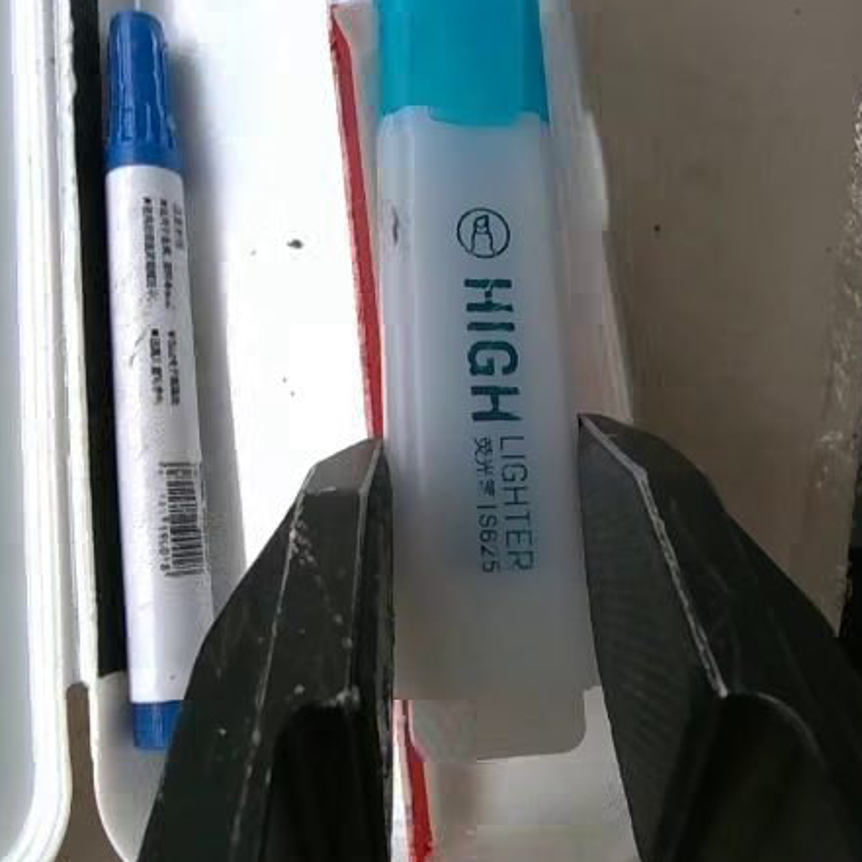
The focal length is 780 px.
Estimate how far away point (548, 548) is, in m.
0.097
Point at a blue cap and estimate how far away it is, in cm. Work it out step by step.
Position in the image: (462, 38)
Edges: (379, 41), (539, 32)
Size in the image = √((539 - 379)² + (41 - 32)²) = 160 px
Actual size ≈ 2.4 cm
Depth = focal length × actual size / size in the image = 780 × 2.4 / 160 = 11.7 cm
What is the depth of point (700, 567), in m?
0.067
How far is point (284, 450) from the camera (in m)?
0.147
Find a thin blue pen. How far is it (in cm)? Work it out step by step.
Position in the image: (153, 399)
Edges: (113, 381), (193, 377)
Size in the image = √((193 - 113)² + (381 - 377)²) = 80 px
Actual size ≈ 1.4 cm
Depth = focal length × actual size / size in the image = 780 × 1.4 / 80 = 13.7 cm
